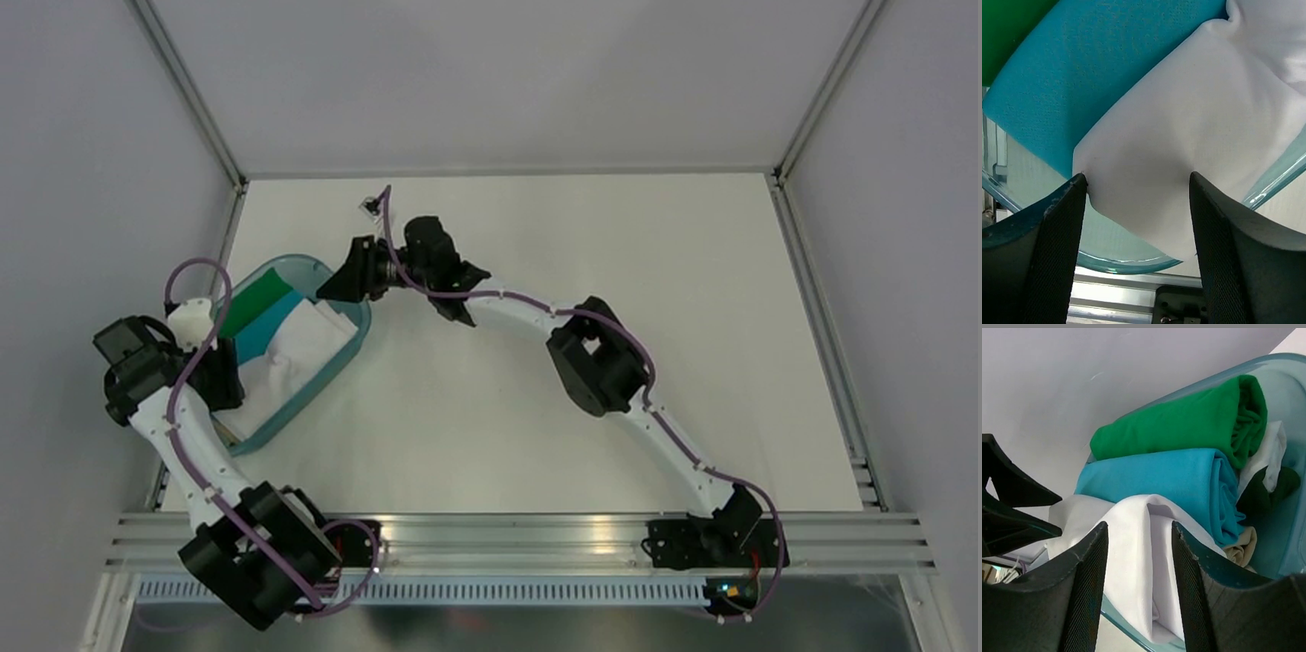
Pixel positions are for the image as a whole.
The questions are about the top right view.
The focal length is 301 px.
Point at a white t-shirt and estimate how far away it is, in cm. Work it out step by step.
Location: (1233, 102)
Edges: (1190, 35), (1293, 140)
Apparent size = √((1293 − 1190)² + (140 − 35)²) = 147 px
True size ≈ 7.2 cm
Depth = focal length × true size ÷ apparent size = 301 × 7.2 ÷ 147 = 14.7 cm
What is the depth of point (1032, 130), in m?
0.16
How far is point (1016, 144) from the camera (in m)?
0.28
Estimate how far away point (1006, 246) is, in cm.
6.3
